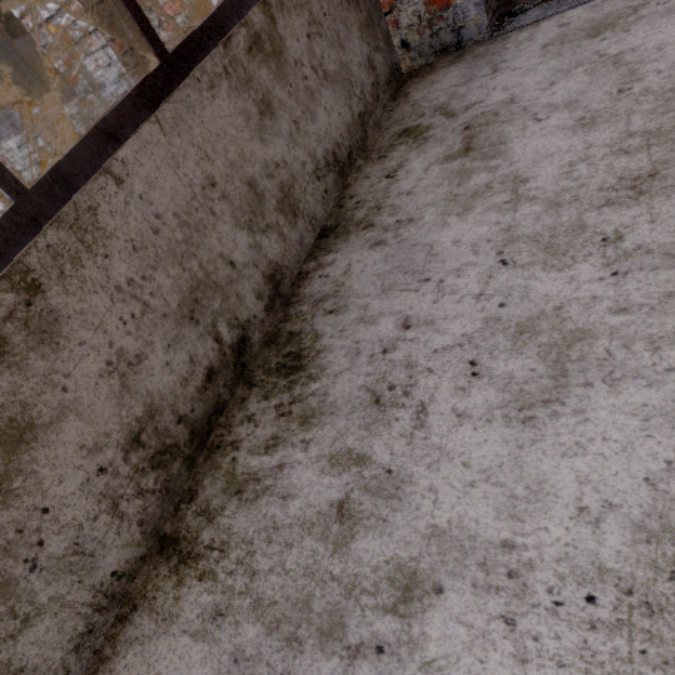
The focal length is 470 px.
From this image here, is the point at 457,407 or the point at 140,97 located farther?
the point at 140,97

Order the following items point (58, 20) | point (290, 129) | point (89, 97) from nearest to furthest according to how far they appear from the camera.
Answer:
point (290, 129) < point (58, 20) < point (89, 97)

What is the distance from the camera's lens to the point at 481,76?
2586mm

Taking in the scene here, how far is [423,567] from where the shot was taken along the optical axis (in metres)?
1.03

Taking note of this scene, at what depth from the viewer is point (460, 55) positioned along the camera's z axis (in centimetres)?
288

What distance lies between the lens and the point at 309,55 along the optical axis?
226cm

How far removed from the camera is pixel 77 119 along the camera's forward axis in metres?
4.27

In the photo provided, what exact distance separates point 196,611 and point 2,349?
0.83 metres

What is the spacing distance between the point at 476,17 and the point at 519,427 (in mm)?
2523

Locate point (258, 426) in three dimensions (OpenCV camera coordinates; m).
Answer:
(-0.27, 0.31, 1.57)

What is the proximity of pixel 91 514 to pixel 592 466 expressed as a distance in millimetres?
1281

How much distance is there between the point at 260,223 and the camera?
1.92 metres

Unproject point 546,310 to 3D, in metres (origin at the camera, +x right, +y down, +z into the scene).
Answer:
(0.59, -0.07, 1.38)

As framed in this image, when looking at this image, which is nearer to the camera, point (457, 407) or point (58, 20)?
point (457, 407)

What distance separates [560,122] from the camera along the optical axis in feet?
6.54

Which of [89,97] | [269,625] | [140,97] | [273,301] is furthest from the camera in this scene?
[89,97]

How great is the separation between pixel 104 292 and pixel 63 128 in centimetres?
396

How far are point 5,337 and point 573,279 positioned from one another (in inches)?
59.6

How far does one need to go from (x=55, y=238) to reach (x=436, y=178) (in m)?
1.51

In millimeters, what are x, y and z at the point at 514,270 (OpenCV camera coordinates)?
(552, -201, 1549)

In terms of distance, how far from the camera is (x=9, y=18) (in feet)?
52.1

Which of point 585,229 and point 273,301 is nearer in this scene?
point 585,229

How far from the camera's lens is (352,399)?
1.47 m
